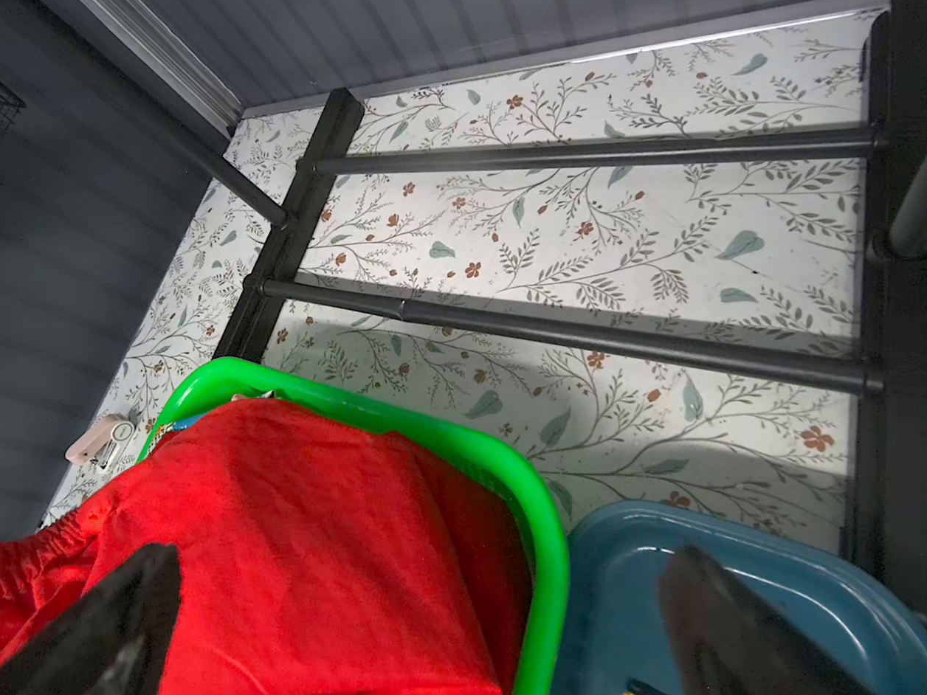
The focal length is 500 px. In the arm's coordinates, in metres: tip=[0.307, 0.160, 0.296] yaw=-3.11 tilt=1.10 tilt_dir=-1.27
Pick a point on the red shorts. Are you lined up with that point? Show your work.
Red shorts: at (291, 547)
Where the gripper would land if lowered straight down: (635, 615)
Error right in the picture ≈ -0.114 m
Error up in the picture ≈ 0.020 m
Picture right, in the arm's axes = (cos(yaw), sin(yaw)) = (cos(-3.11), sin(-3.11)) = (-1.000, -0.032)
Picture up, in the arm's axes = (-sin(yaw), cos(yaw)) = (0.032, -1.000)
Move = error right × picture right + error up × picture up = -0.114 × (-1.000, -0.032) + 0.020 × (0.032, -1.000) = (0.115, -0.016) m
Target = tip + move = (0.307, 0.160) + (0.115, -0.016) = (0.422, 0.144) m
Distance to move = √(0.115² + (-0.016)²) = 0.116 m
Lined up (within 0.02 m)? 0.116 ≥ 0.02, so no
